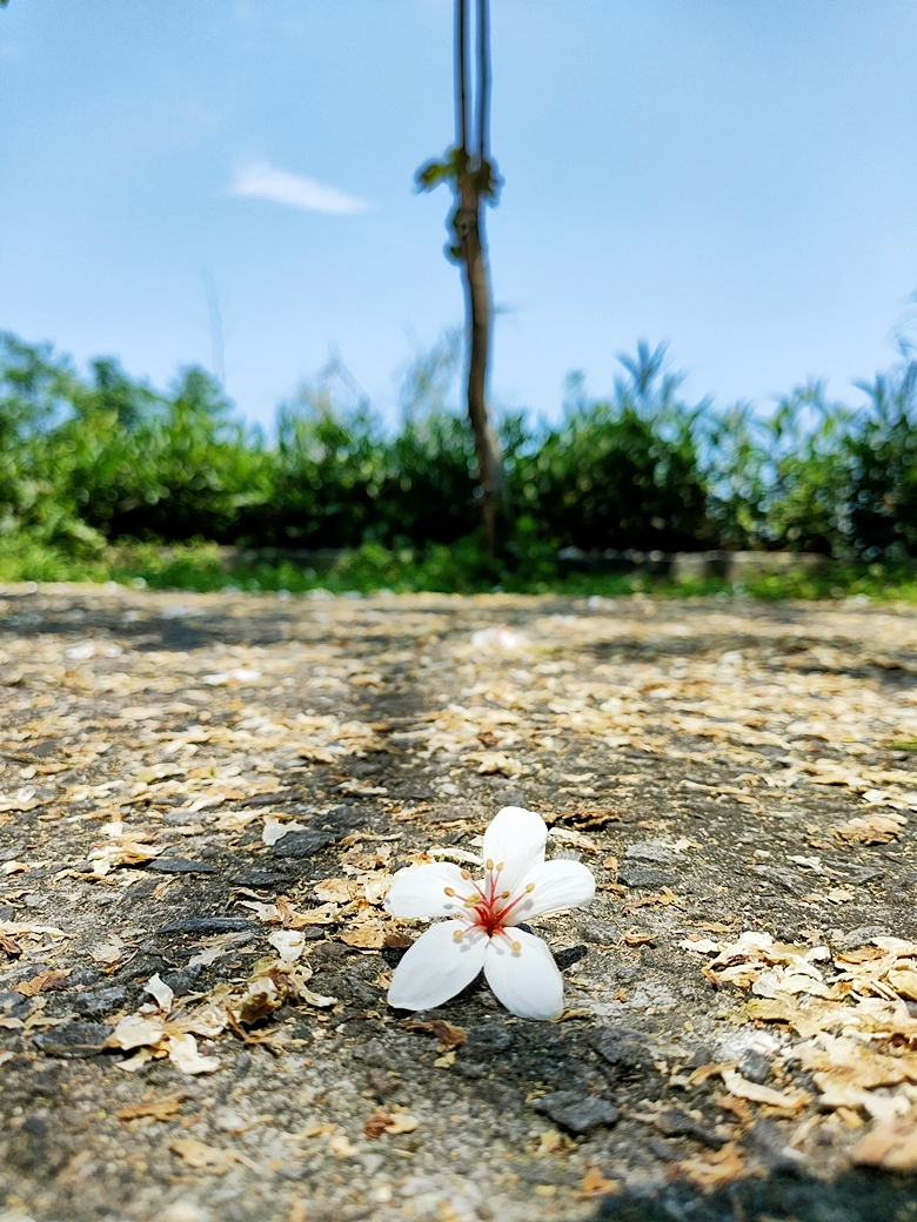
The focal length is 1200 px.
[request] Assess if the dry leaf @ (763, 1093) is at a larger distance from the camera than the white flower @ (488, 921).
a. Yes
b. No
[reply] b
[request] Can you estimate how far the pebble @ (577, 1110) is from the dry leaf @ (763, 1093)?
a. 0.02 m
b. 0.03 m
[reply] b
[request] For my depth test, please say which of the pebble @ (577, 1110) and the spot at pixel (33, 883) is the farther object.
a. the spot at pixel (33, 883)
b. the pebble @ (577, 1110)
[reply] a
